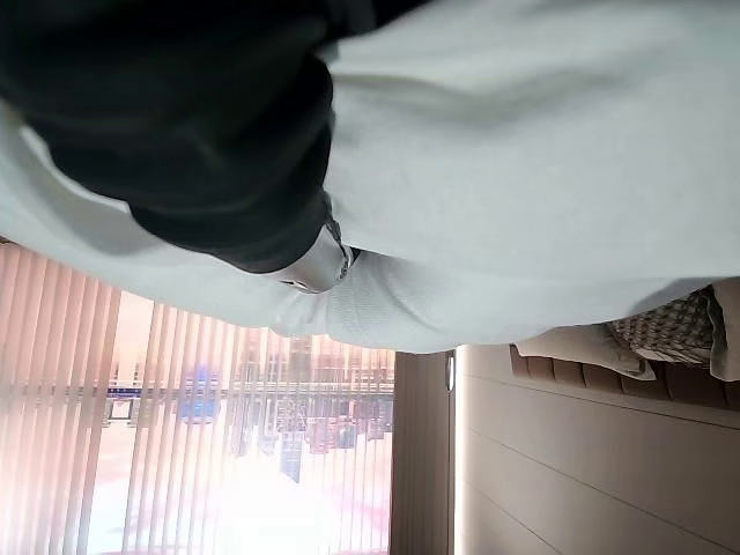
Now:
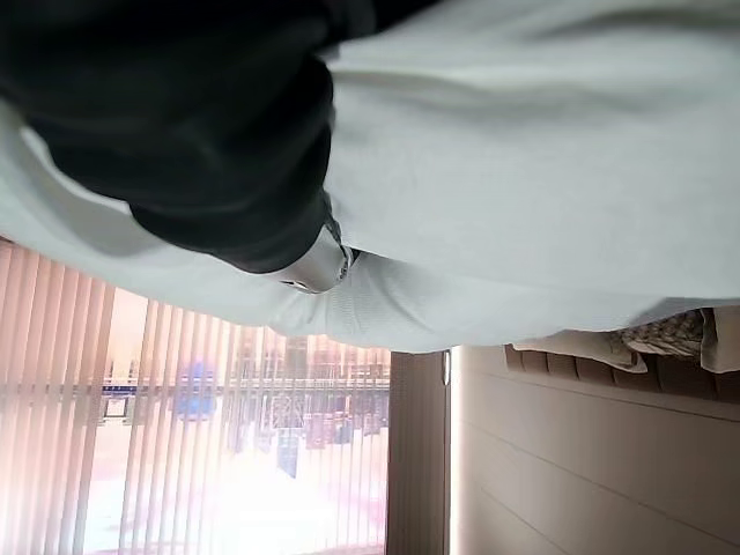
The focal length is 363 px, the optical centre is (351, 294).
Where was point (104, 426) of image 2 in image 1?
[109, 428]
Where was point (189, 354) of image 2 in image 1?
[193, 357]
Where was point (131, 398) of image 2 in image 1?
[136, 400]
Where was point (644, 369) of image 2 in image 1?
[653, 377]
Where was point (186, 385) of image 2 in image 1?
[191, 388]
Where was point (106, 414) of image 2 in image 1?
[111, 416]
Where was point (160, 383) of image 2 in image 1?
[164, 385]
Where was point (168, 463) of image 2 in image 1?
[171, 465]
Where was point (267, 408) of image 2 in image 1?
[271, 412]
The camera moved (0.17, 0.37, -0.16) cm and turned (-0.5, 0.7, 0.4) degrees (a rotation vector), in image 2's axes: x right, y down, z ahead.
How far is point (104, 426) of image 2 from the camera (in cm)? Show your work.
Match in image 1: (109, 428)
Lens distortion: small
Corrected for the turn = (109, 428) rotated by (0.5, -0.7, -0.4) degrees = (104, 427)
Disparity in y = 427 - 426 = 1 px, too small to triangulate
Depth by eye ≈ 169.7 cm
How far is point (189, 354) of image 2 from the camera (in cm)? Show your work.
Match in image 1: (193, 357)
Lens distortion: small
Corrected for the turn = (193, 357) rotated by (0.5, -0.7, -0.4) degrees = (188, 355)
Disparity in x = 188 - 189 = -1 px, too small to triangulate
Depth by eye ≈ 182.7 cm
